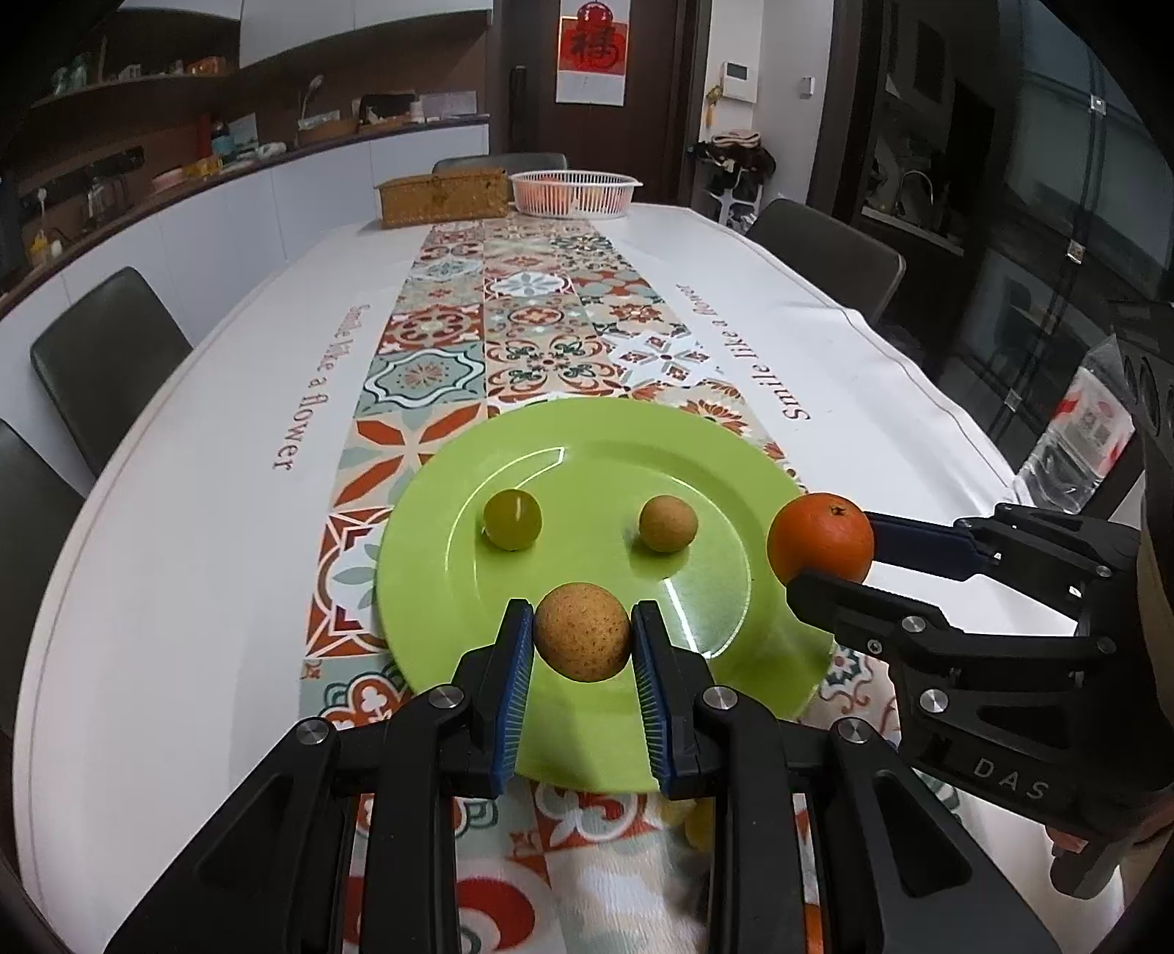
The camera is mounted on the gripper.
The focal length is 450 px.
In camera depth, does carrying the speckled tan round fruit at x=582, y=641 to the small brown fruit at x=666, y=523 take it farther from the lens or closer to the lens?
farther

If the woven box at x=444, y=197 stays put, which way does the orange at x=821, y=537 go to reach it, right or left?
left

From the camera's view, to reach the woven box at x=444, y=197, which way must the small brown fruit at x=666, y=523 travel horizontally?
left

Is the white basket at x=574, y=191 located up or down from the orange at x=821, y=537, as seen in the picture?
up

